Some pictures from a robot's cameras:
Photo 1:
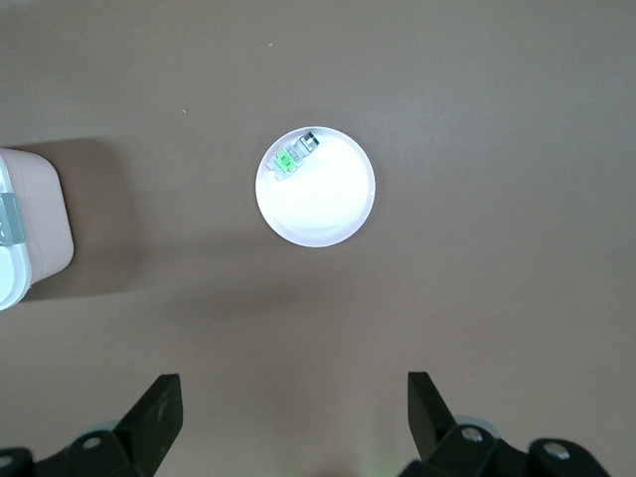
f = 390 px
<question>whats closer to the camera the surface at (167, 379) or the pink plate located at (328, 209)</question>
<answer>The surface at (167, 379)</answer>
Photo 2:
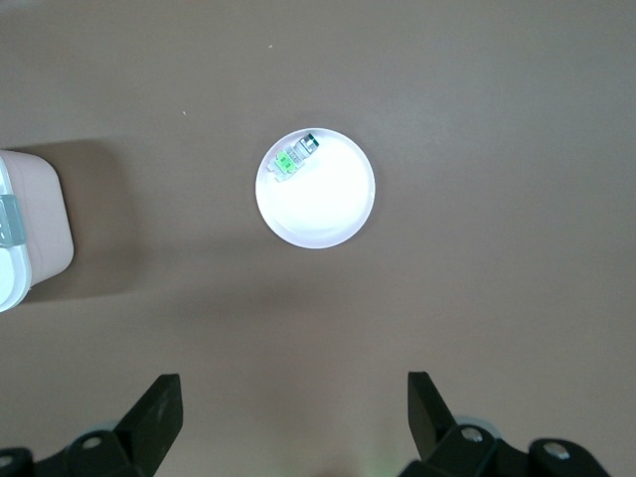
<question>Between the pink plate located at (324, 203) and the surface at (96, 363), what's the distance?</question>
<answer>49.4 centimetres</answer>
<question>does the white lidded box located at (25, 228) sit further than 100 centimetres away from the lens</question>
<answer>No</answer>
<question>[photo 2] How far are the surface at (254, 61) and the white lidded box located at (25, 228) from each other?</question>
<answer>39.8 centimetres</answer>
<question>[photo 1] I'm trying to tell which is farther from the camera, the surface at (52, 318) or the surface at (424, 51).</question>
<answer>The surface at (52, 318)</answer>
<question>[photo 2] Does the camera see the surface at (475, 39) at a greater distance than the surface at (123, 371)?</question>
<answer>No</answer>
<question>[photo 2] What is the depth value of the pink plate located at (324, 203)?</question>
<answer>61.3 centimetres</answer>
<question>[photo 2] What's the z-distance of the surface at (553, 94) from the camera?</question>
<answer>57.5 centimetres</answer>
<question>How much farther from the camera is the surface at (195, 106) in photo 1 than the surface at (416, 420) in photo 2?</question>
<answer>45.9 centimetres</answer>
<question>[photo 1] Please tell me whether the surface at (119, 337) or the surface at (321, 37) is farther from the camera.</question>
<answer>The surface at (119, 337)</answer>
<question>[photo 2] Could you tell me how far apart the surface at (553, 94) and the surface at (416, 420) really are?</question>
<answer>61.0 centimetres</answer>
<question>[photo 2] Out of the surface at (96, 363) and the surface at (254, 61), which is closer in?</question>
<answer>The surface at (254, 61)</answer>
